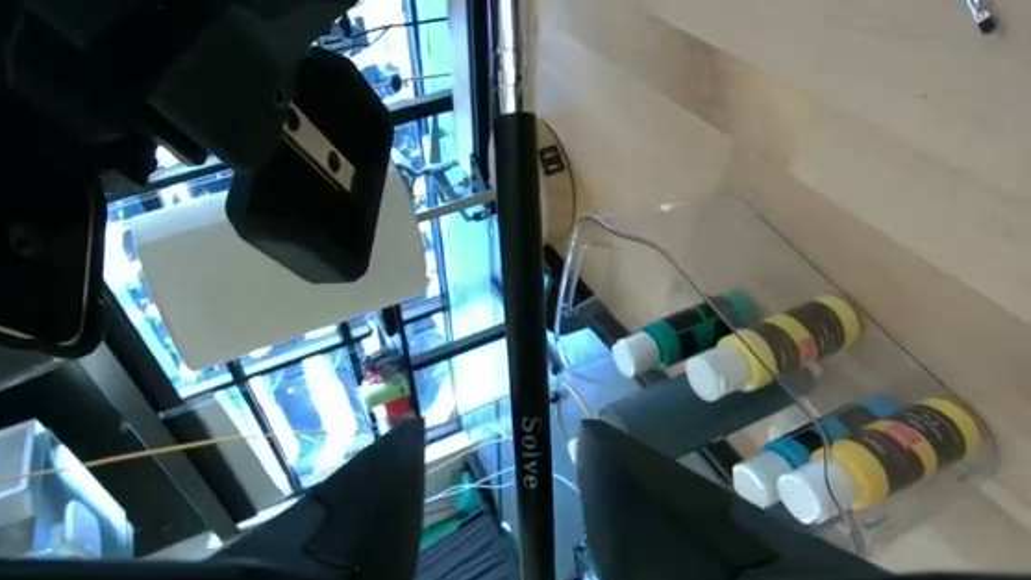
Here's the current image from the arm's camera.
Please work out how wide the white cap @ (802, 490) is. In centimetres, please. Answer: 3.2
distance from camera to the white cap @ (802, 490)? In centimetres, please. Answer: 29.2
